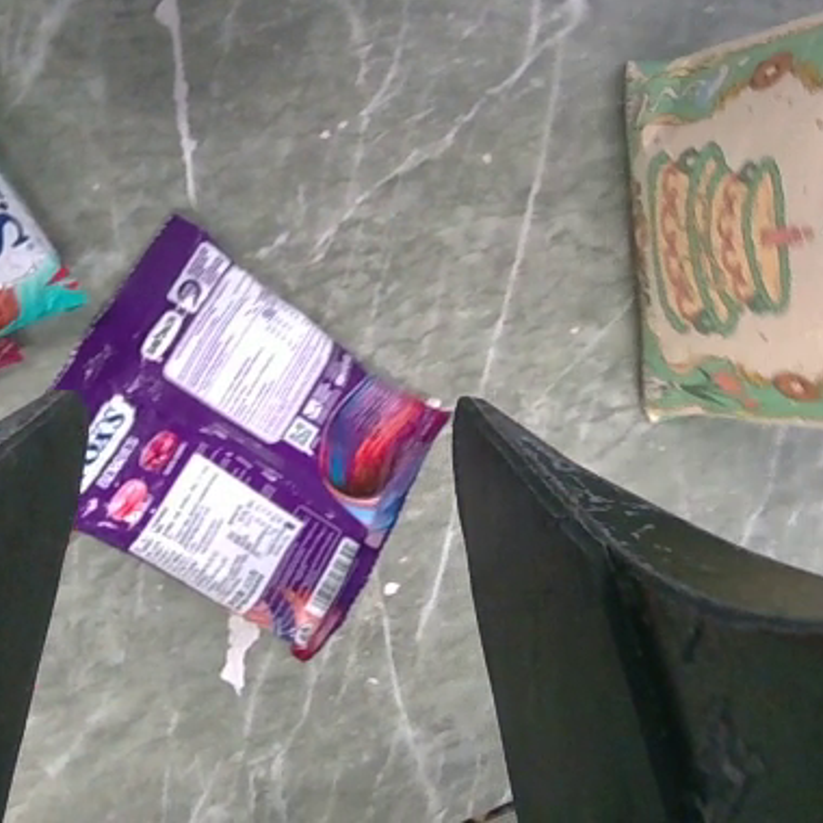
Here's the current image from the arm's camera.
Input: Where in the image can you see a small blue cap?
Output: The camera can't see the small blue cap from here.
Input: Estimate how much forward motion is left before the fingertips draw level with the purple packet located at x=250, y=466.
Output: Approx. 10.5 cm
